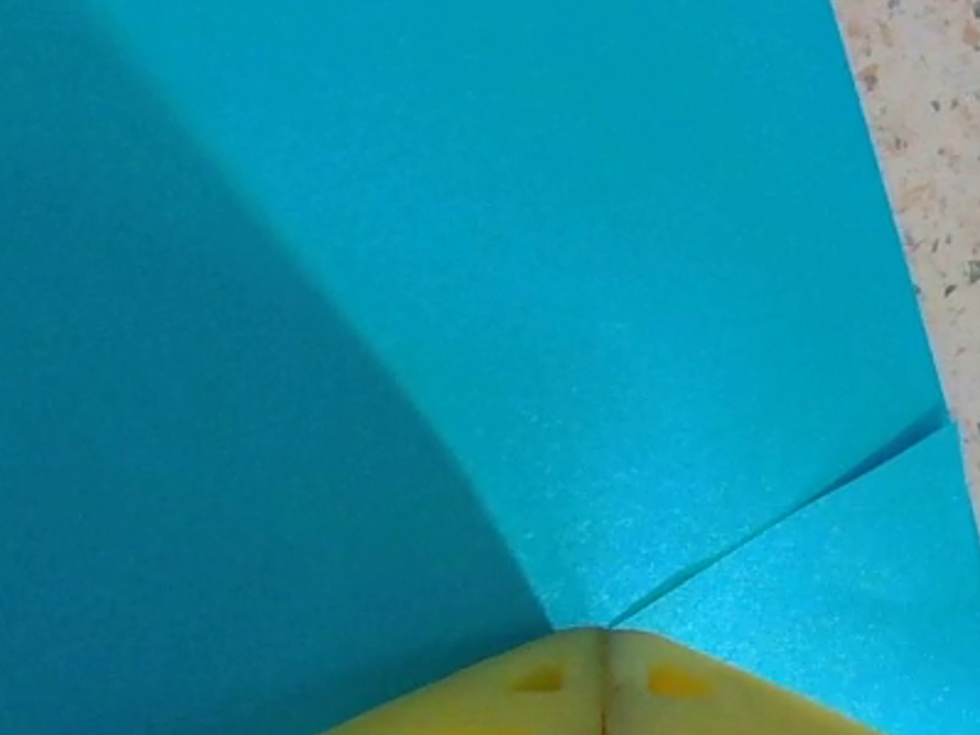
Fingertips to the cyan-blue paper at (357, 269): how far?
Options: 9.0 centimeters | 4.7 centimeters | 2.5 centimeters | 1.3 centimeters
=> 4.7 centimeters
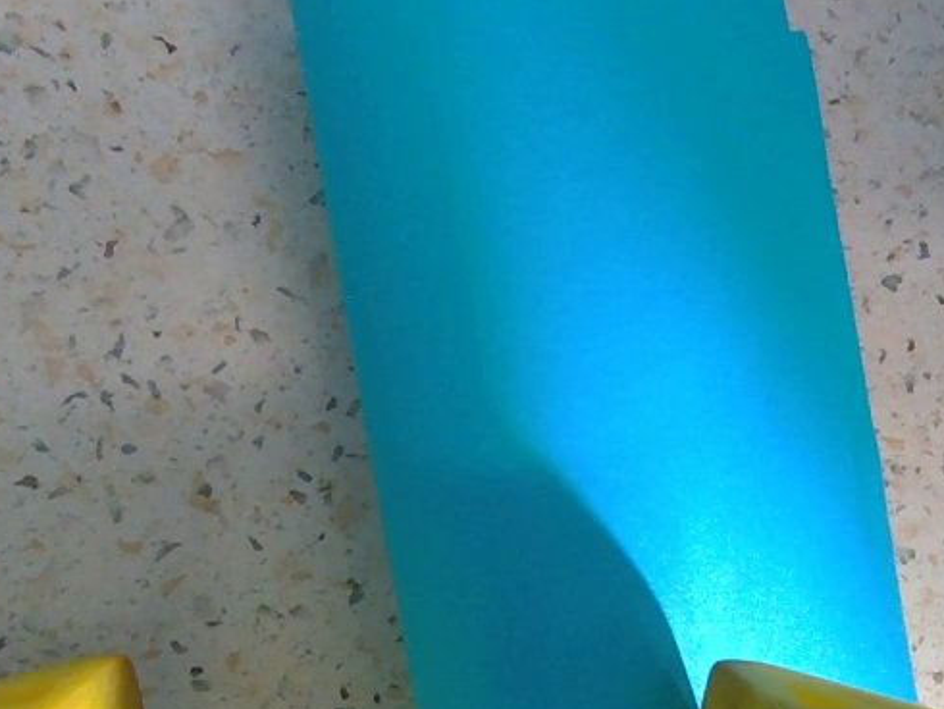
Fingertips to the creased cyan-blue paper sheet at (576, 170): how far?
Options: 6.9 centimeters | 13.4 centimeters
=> 6.9 centimeters
